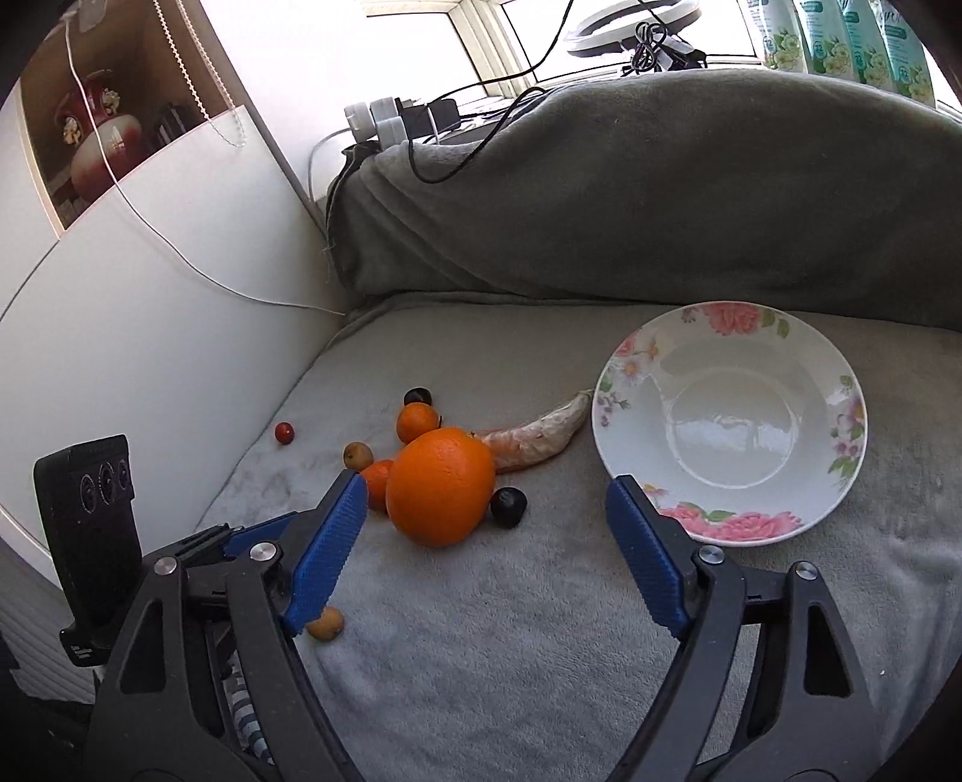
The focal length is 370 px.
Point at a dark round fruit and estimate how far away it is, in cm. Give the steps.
Location: (508, 507)
Edges: (491, 497), (522, 516)
Span in the image = √((522 − 491)² + (516 − 497)²) = 36 px
Physical span ≈ 2.2 cm
Depth = focal length × physical span ÷ span in the image = 370 × 2.2 ÷ 36 = 22.6 cm
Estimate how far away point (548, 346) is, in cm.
32.2
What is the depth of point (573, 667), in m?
0.139
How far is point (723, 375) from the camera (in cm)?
21.7
